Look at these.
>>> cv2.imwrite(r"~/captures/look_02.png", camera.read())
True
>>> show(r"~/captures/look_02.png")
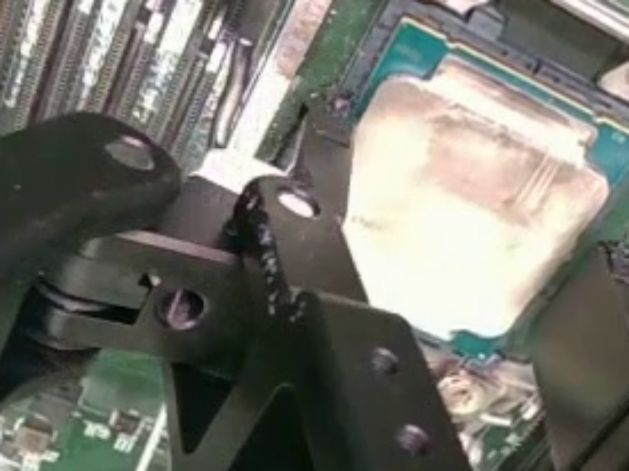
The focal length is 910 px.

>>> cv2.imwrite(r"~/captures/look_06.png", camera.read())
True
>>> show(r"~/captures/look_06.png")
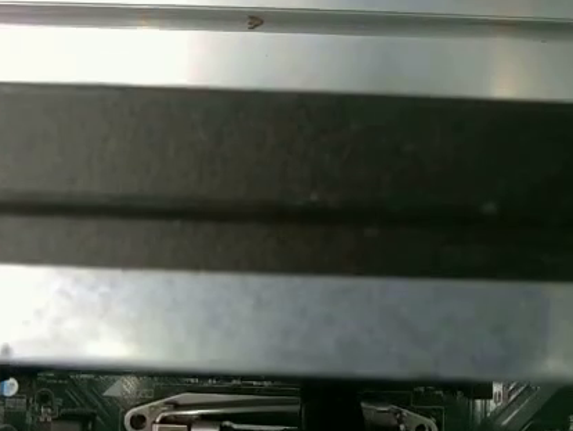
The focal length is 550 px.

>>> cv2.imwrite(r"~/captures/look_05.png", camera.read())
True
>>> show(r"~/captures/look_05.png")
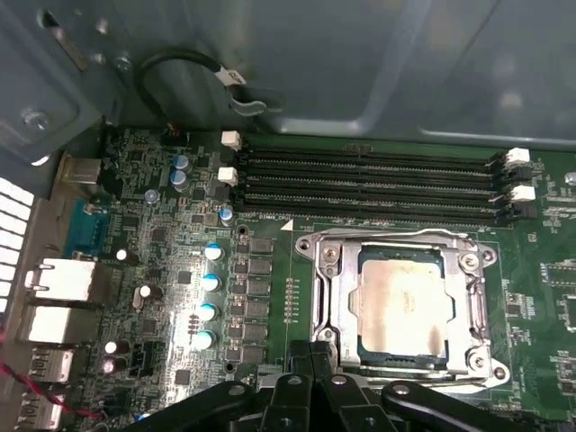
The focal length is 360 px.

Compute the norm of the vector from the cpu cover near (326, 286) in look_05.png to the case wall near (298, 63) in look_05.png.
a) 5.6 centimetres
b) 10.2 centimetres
b
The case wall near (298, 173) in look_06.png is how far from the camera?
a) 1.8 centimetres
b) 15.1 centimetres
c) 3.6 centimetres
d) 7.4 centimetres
c
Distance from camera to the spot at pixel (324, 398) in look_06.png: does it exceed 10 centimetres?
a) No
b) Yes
b
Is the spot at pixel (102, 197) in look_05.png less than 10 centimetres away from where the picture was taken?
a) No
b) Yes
a
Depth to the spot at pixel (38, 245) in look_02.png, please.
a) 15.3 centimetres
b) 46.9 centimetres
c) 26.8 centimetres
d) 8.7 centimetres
d
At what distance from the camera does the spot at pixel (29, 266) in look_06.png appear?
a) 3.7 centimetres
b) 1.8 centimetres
a
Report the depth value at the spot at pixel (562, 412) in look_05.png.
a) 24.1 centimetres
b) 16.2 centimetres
b
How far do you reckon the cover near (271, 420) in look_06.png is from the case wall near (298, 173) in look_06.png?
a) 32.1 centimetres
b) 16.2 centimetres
b
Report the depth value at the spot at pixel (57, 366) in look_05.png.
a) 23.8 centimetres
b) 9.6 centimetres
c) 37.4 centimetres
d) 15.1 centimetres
d
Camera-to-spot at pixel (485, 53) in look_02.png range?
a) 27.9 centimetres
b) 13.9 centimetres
b
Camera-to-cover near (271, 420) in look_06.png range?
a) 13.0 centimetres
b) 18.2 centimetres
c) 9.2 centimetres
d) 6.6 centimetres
b
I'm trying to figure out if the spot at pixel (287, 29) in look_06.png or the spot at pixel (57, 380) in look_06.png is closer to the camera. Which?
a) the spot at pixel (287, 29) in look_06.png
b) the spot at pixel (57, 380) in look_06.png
b
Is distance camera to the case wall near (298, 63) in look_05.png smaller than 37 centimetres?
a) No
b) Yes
b
